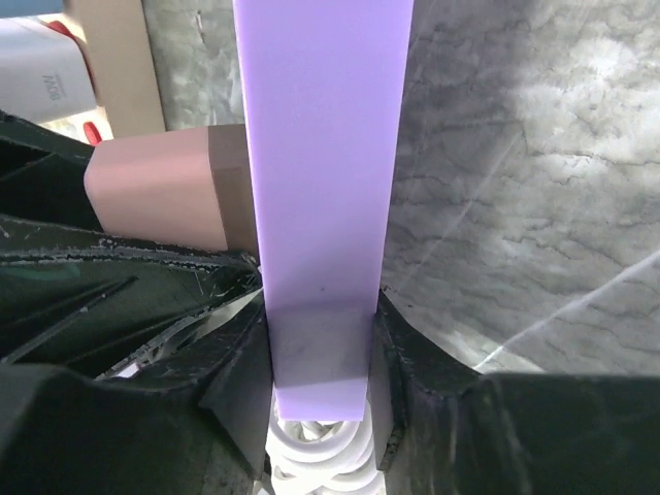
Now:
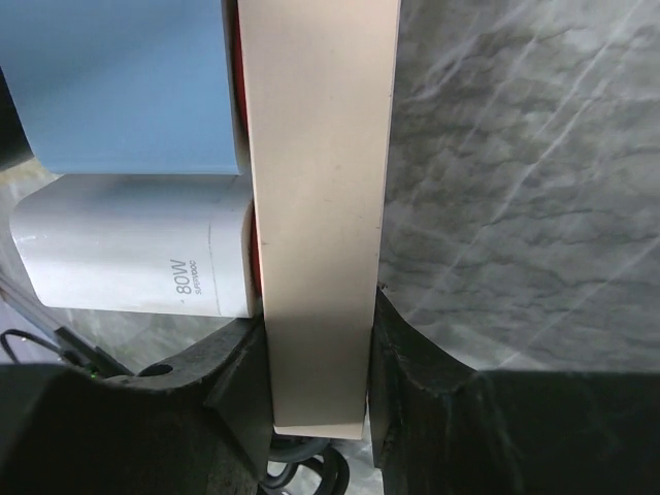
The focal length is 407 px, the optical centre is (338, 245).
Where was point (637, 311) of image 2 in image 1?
[464, 265]
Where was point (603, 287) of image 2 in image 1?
[440, 243]
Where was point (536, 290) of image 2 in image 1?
[397, 244]
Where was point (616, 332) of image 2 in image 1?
[453, 283]
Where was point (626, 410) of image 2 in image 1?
on the gripper
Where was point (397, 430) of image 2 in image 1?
on the gripper
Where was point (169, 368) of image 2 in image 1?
on the gripper
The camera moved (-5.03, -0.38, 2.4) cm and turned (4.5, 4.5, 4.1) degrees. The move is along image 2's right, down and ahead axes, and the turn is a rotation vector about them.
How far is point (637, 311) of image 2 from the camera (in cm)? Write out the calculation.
Same point in image 1: (464, 265)
Lens distortion: small
Corrected for the turn = (464, 265) rotated by (-4.5, -4.5, -4.1) degrees = (433, 289)
Disparity in x = 433 - 637 = -204 px
Pixels from centre = 433 - 338 = 95 px
Depth = (focal length · move right - pixels from centre · move ahead) / disparity = (407 · (-5.03) - 95 · 2.4) / (-204) = (-2047.21 - 228) / (-204) = -2275.21 / (-204) = 11.2 cm
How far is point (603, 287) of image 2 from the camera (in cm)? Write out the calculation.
Same point in image 1: (440, 243)
Lens distortion: small
Corrected for the turn = (440, 243) rotated by (-4.5, -4.5, -4.1) degrees = (408, 269)
Disparity in x = 408 - 603 = -195 px
Pixels from centre = 408 - 338 = 70 px
Depth = (focal length · move right - pixels from centre · move ahead) / disparity = (407 · (-5.03) - 70 · 2.4) / (-195) = (-2047.21 - 168) / (-195) = -2215.21 / (-195) = 11.4 cm
